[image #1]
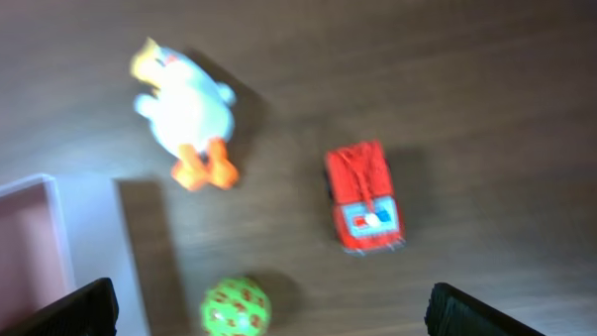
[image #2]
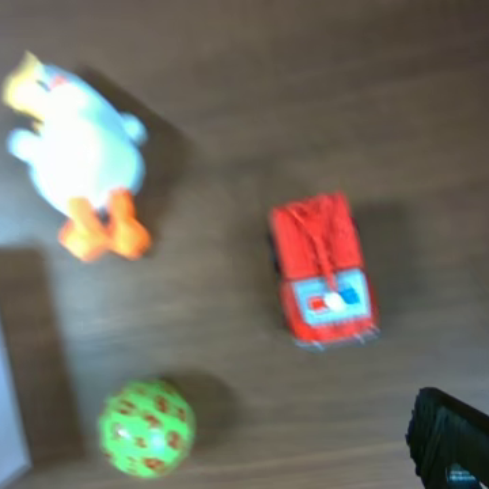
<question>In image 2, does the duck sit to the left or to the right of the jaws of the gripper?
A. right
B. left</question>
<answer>B</answer>
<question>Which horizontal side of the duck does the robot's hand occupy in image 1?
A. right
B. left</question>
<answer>A</answer>
